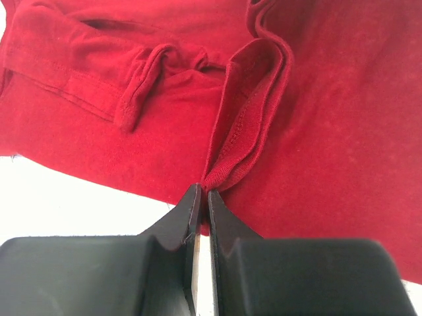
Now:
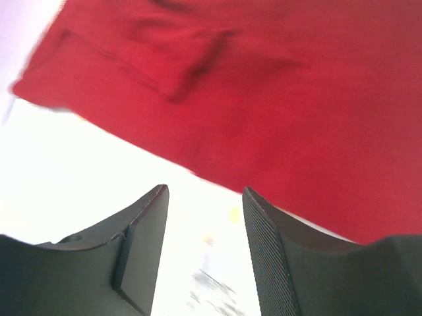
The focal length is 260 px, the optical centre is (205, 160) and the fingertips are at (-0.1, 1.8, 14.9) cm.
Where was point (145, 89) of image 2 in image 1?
[95, 122]
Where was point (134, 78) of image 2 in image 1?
[84, 112]
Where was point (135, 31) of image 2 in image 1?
[76, 61]
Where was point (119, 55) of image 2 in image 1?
[63, 89]
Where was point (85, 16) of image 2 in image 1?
[23, 52]
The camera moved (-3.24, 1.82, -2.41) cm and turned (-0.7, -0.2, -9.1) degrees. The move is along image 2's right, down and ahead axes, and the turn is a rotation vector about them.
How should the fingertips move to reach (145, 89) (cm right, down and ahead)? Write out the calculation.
In image 1: (95, 122)
Lens distortion: small
Without the rotation = (95, 122) rotated by (0.7, 0.2, 9.1) degrees = (103, 102)
Parallax in x = 103 - 145 = -42 px
Pixels from centre = 103 - 205 = -102 px
Depth = (focal length · move right - pixels from centre · move ahead) / parallax = (260 · (-3.24) - (-102) · (-2.41)) / (-42) = (-842.4 - 245.82) / (-42) = -1088.22 / (-42) = 25.9 cm
Right of the camera = (x - centre x) · depth / focal length = (145 - 205) · 25.9 / 260 = -6.0 cm
Down from the camera = (y - centre y) · depth / focal length = (89 - 160) · 25.9 / 260 = -7.1 cm
Offset = (right, down, depth) - fingertips = (-6.0, -7.1, 25.9) - (-0.1, 1.8, 14.9) = (-5.9, -8.9, 11.0) cm
If I closed now, would that point be between the fingertips? no
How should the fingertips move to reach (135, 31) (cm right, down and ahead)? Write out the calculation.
In image 1: (76, 61)
Lens distortion: small
Without the rotation = (76, 61) rotated by (0.7, 0.2, 9.1) degrees = (94, 38)
Parallax in x = 94 - 135 = -41 px
Pixels from centre = 94 - 205 = -111 px
Depth = (focal length · move right - pixels from centre · move ahead) / parallax = (260 · (-3.24) - (-111) · (-2.41)) / (-41) = (-842.4 - 267.51) / (-41) = -1109.91 / (-41) = 27.1 cm
Right of the camera ≈ -7.4 cm
Down from the camera ≈ -13.6 cm
Offset = (right, down, depth) - fingertips = (-7.4, -13.6, 27.1) - (-0.1, 1.8, 14.9) = (-7.3, -15.4, 12.2) cm
If I closed now, would that point be between the fingertips? no
